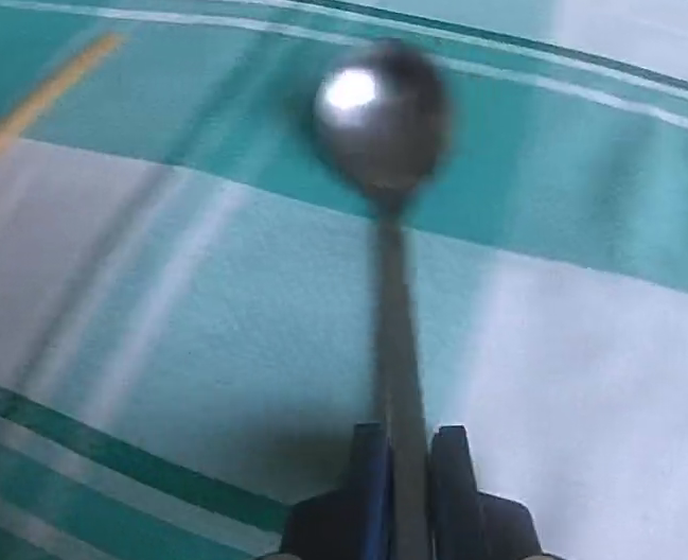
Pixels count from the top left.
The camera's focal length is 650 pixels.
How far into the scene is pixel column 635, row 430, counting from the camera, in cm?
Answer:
It's roughly 13.0 centimeters from the lens.
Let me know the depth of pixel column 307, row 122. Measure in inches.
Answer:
7.4 inches from the camera.
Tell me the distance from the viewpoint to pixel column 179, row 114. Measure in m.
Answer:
0.192 meters or so.
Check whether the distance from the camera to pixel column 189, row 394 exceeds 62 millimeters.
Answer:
Yes
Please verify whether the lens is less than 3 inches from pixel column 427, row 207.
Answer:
No
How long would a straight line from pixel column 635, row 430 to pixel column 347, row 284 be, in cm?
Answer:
Somewhere around 7.4 centimeters.
